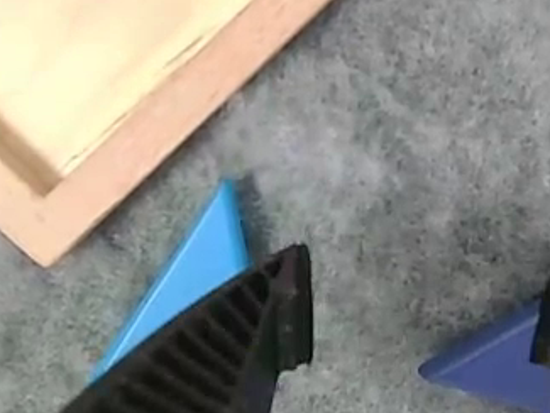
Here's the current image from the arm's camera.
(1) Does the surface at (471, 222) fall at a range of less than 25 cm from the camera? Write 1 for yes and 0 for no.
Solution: 1
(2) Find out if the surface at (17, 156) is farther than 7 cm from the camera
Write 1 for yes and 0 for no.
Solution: 1
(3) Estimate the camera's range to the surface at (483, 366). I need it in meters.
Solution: About 0.154 m from the camera.
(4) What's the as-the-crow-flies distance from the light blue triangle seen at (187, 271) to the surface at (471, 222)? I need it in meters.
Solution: Roughly 0.058 m in a straight line.
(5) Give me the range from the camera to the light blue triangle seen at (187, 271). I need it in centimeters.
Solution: I'd estimate 15.1 cm.
